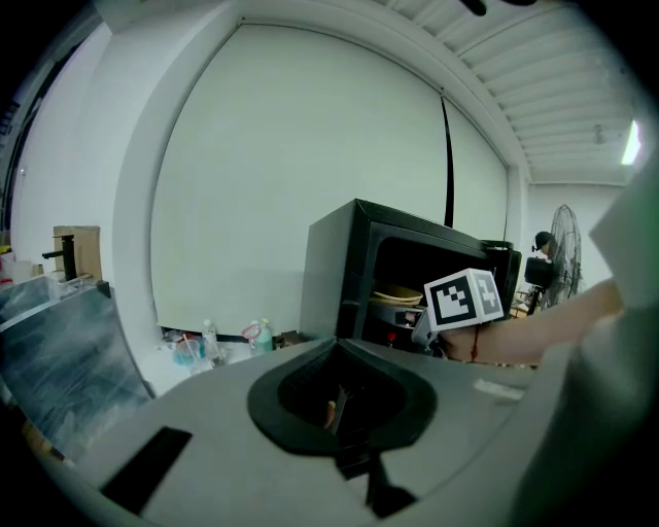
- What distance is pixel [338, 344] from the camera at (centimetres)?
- about 10.1 cm
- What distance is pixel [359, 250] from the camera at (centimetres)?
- about 15.8 cm
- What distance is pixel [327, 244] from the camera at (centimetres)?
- about 21.6 cm
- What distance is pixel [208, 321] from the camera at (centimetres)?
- about 57.5 cm
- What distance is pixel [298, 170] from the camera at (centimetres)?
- about 63.2 cm
